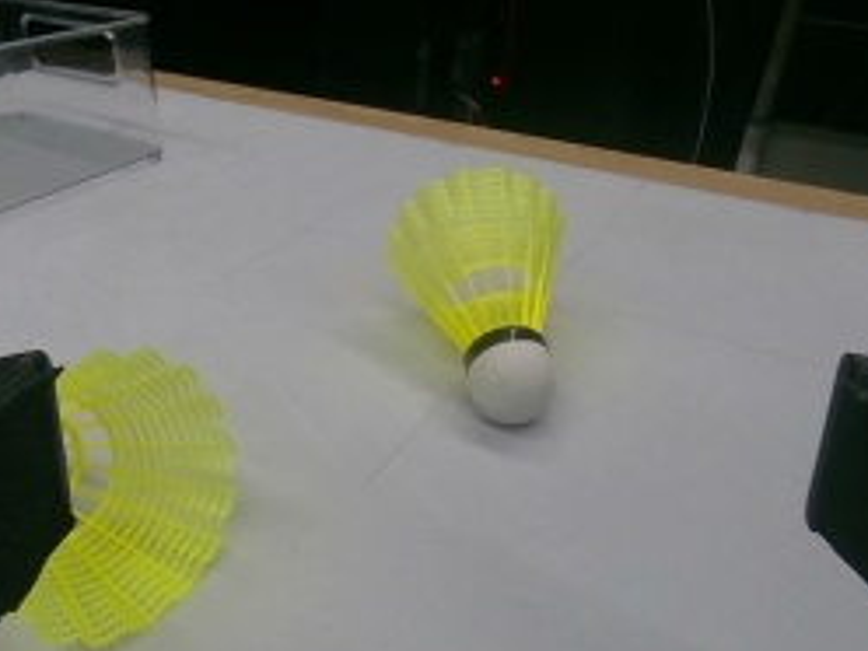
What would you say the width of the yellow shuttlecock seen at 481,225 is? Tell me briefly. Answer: Something like 1.9 inches.
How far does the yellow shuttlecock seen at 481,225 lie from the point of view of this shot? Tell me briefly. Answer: 9.9 inches.
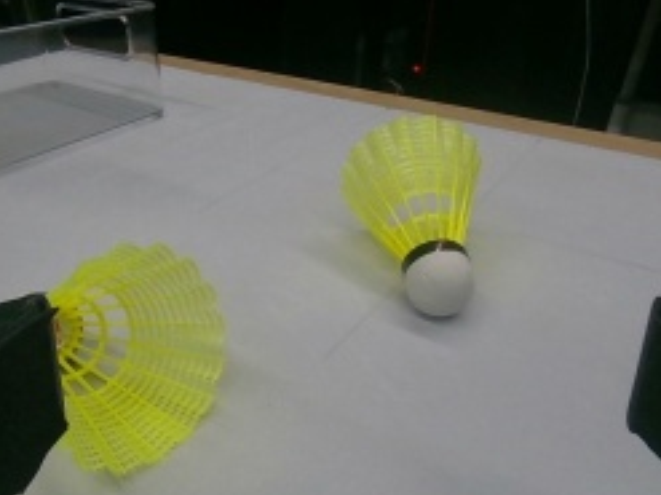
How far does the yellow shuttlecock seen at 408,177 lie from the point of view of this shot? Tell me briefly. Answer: 9.6 inches.
